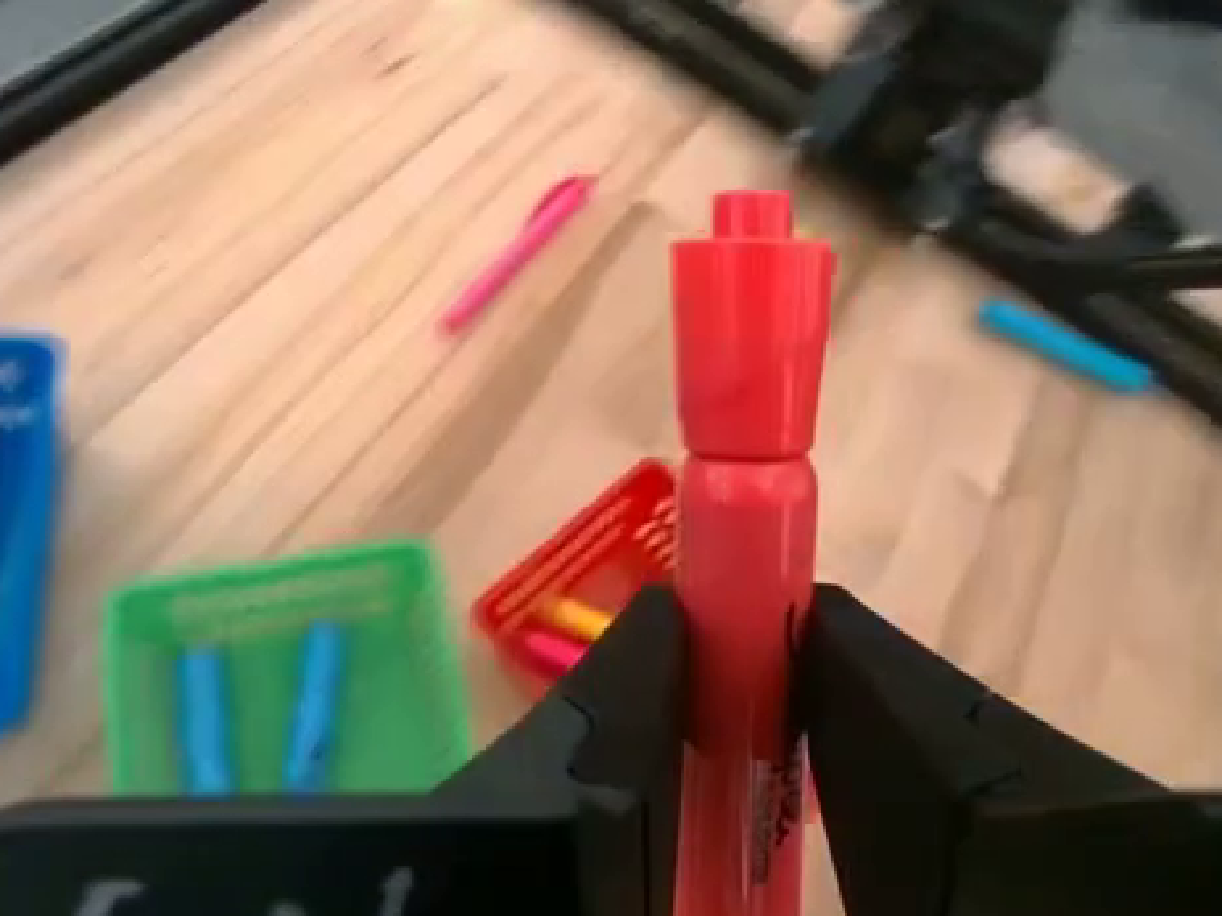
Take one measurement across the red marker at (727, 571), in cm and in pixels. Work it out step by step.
True size ≈ 1.5 cm
Edges: (676, 571), (811, 571)
Apparent size = 811 − 676 = 135 px
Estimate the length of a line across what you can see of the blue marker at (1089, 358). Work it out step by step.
True size ≈ 12.8 cm
Edges: (981, 307), (1151, 388)
Apparent size = √((1151 − 981)² + (388 − 307)²) = 188 px
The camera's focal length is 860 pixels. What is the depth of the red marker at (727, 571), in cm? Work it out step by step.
Distance from the camera = focal length × true size / apparent size = 860 × 1.5 / 135 = 9.6 cm
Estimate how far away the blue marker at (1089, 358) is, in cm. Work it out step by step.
Distance from the camera = focal length × true size / apparent size = 860 × 12.8 / 188 = 58.6 cm
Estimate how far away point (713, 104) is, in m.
0.578
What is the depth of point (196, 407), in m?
0.389
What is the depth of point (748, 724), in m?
0.095
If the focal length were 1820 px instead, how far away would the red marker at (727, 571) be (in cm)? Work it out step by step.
Distance from the camera = focal length × true size / apparent size = 1820 × 1.5 / 135 = 20.2 cm
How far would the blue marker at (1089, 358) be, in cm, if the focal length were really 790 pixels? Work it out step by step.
Distance from the camera = focal length × true size / apparent size = 790 × 12.8 / 188 = 53.8 cm
